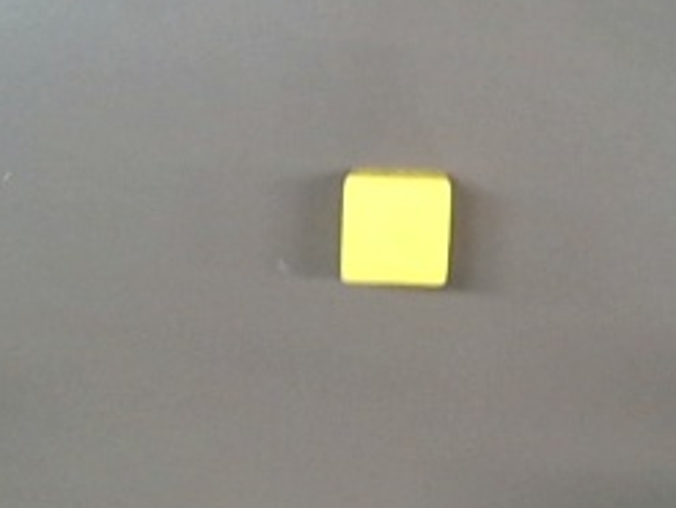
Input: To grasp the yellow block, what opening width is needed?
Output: Approx. 5.0 centimetres.
